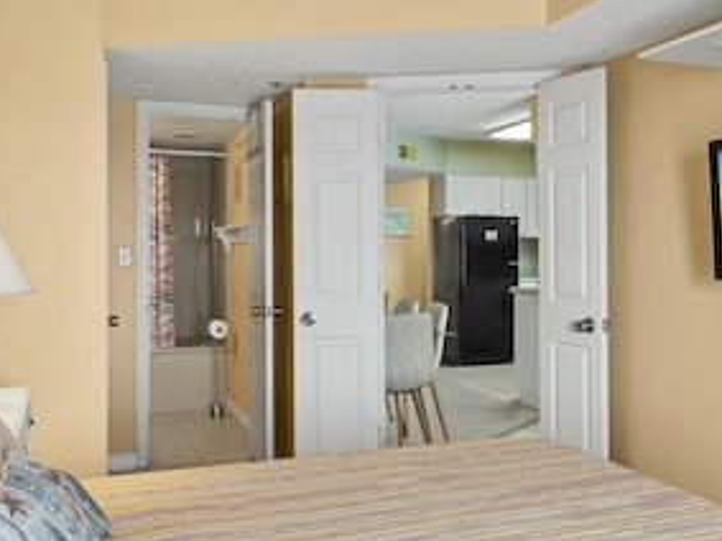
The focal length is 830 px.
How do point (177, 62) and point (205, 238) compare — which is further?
point (205, 238)

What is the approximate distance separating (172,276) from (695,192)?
19.5 ft

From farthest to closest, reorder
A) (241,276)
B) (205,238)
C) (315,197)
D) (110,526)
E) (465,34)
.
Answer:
(205,238)
(241,276)
(315,197)
(465,34)
(110,526)

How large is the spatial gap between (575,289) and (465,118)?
3.31 metres

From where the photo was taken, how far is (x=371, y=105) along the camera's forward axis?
4.12 meters

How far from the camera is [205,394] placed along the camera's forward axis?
6.99m

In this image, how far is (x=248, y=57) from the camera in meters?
3.76

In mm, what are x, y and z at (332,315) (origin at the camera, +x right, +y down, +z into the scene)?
(-126, 220, 4137)

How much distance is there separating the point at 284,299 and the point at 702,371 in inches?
85.2

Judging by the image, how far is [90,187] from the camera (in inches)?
138

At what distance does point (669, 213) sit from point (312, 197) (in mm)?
1700

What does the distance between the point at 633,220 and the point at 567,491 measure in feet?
6.64

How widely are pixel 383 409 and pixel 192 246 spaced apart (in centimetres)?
468

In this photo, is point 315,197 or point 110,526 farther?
point 315,197

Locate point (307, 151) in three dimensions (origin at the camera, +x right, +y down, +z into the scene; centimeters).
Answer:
(-25, -59, 411)

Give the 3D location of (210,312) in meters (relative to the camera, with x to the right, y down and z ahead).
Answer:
(-1.44, 0.41, 8.29)

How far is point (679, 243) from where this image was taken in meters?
3.41

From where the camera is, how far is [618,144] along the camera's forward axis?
381 centimetres

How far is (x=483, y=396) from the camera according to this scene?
7117mm

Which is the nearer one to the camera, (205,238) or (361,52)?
(361,52)

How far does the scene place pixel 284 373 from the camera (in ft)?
14.6

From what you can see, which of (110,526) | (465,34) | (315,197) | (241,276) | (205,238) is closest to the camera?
(110,526)

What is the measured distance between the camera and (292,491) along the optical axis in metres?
2.09
